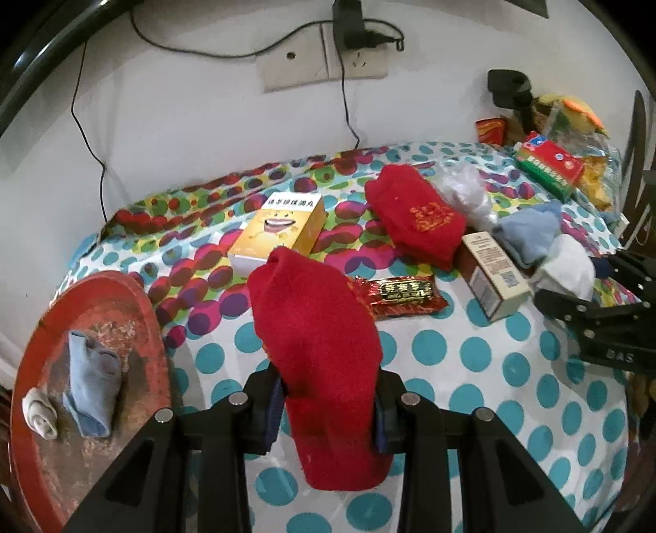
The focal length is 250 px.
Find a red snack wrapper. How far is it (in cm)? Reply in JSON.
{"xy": [404, 294], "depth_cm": 15.3}
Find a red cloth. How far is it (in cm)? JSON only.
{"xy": [320, 337], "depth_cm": 8.8}
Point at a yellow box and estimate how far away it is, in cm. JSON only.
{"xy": [290, 219], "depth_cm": 19.6}
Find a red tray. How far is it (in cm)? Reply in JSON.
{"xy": [108, 306], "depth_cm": 20.0}
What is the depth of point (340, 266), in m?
0.197
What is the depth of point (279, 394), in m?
0.089
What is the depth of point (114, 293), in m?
0.190
